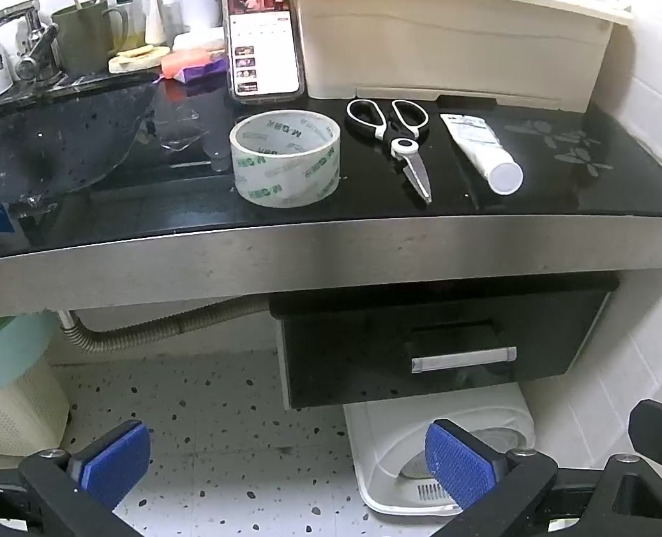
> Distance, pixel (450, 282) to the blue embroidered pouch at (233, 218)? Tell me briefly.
No blue embroidered pouch in view, so I can't say.
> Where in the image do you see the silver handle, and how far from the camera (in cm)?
(462, 358), 56.4 cm
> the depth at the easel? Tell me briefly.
I don't see an easel.
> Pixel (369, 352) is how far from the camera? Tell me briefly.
About 56.6 cm.
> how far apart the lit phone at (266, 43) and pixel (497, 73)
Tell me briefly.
Roughly 26.6 cm.
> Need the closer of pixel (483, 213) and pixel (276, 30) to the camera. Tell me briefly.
Pixel (483, 213) is closer to the camera.
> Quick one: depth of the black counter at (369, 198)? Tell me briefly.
It's roughly 36.8 cm from the lens.
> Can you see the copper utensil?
No.
